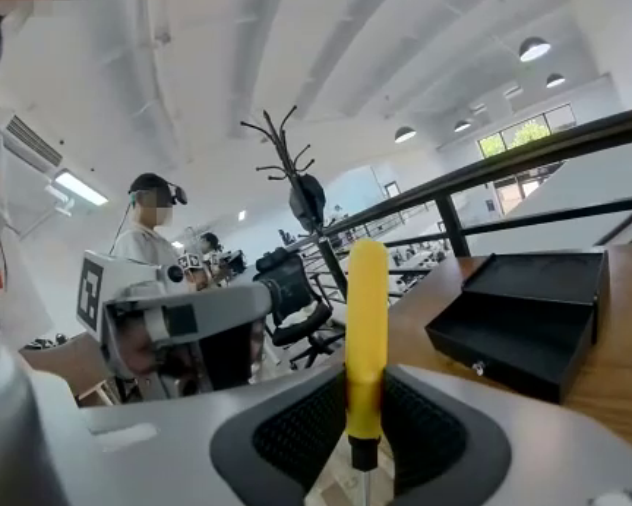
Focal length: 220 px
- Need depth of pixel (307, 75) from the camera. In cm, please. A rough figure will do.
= 313
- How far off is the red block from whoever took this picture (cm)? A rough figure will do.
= Red block not found
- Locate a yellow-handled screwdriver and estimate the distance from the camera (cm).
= (367, 322), 10 cm
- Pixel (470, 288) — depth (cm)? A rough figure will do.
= 35
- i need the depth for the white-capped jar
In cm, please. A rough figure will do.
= Not in the image
